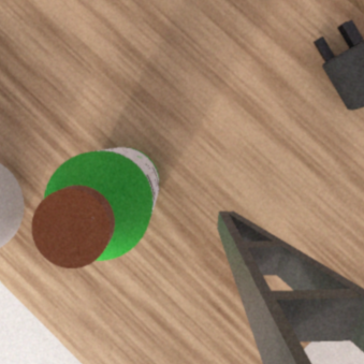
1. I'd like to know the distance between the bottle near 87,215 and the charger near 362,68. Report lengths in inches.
8.6
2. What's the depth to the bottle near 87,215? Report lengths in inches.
5.8
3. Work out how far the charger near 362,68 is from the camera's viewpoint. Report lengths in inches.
11.0
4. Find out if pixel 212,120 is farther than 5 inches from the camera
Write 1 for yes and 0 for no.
1
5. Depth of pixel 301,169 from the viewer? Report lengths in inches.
12.6
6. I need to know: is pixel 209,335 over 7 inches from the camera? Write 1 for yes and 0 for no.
1
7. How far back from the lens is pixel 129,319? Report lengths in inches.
13.0
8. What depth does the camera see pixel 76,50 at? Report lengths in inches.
12.1
